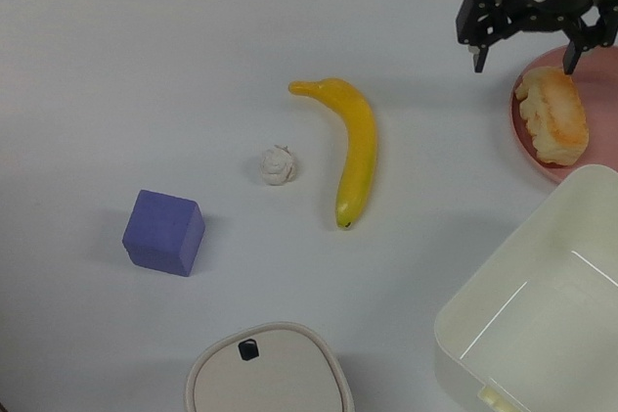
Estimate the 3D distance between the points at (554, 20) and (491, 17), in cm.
6.1
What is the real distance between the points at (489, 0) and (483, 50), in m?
0.061
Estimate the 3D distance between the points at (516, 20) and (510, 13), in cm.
0.8
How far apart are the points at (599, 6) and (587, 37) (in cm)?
3.6
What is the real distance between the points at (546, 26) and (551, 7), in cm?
5.8
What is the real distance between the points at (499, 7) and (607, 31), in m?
0.106
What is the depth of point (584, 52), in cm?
86.4
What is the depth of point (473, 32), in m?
0.826
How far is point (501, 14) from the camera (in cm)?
83.2
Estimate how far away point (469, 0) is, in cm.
81.2
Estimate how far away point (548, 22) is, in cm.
81.9
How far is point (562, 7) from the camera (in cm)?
76.5
